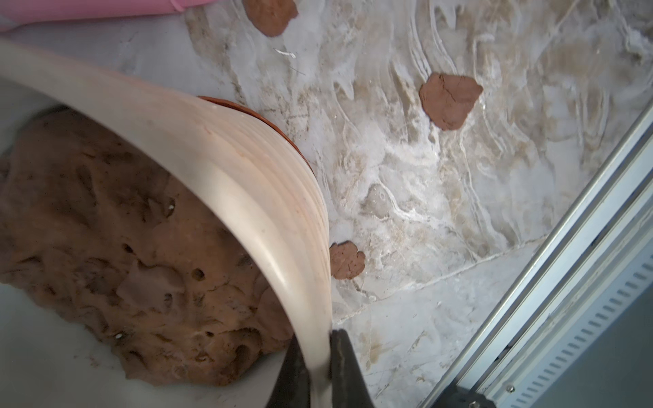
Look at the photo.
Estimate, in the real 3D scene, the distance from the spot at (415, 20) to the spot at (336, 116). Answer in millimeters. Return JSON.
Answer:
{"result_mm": 93}
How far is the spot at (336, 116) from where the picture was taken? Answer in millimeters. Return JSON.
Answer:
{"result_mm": 209}
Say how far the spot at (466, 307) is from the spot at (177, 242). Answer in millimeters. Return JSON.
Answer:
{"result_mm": 301}
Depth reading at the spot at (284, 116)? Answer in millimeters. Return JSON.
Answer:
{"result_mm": 211}
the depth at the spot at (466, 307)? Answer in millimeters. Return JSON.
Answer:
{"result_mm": 269}
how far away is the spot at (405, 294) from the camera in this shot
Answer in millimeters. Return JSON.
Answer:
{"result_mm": 265}
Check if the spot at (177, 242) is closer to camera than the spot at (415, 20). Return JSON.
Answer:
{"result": true}
